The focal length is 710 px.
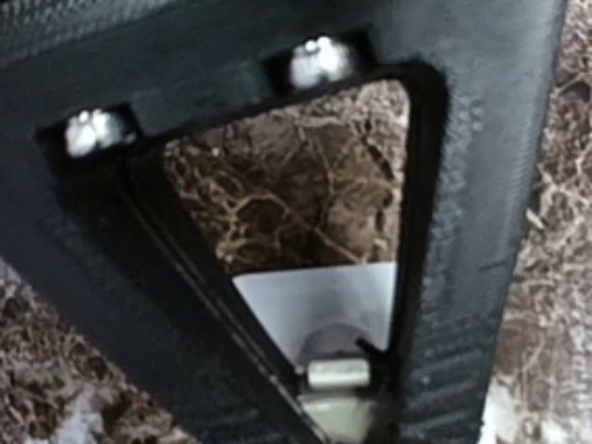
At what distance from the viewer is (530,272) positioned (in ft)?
0.44

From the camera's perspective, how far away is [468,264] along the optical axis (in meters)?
0.07

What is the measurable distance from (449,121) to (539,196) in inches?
3.51

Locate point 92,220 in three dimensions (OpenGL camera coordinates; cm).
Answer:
(-1.9, 0.0, -6.5)

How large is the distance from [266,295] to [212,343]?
0.199 ft

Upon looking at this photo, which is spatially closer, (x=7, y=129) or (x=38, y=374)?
(x=7, y=129)

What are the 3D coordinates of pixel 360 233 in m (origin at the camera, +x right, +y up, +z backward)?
(0.013, -0.002, -0.142)

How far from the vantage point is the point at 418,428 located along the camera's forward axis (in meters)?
0.08

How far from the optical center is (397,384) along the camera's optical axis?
7.7cm

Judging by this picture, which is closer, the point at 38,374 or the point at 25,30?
the point at 25,30

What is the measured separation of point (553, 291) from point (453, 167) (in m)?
0.08

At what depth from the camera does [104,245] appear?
2.60 inches

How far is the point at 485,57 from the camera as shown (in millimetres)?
57

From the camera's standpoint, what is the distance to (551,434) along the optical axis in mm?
123

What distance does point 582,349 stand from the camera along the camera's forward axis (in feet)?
0.42

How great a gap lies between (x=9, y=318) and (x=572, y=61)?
0.14 meters

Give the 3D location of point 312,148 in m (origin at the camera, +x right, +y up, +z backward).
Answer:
(0.004, 0.016, -0.151)

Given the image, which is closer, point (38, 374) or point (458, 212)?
point (458, 212)

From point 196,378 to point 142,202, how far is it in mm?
20

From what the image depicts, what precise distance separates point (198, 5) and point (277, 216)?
0.09m

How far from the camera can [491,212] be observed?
0.07 meters
